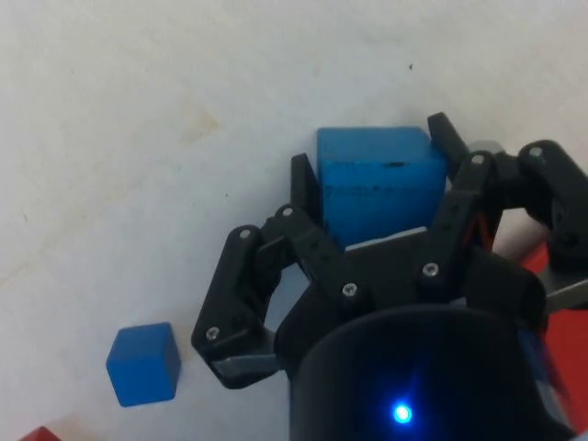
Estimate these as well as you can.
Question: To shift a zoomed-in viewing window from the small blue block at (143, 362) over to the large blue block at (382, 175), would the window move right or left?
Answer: right

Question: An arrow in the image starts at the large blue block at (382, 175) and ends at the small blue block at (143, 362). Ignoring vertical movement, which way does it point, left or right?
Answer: left

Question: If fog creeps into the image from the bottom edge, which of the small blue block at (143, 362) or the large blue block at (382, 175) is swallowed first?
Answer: the small blue block

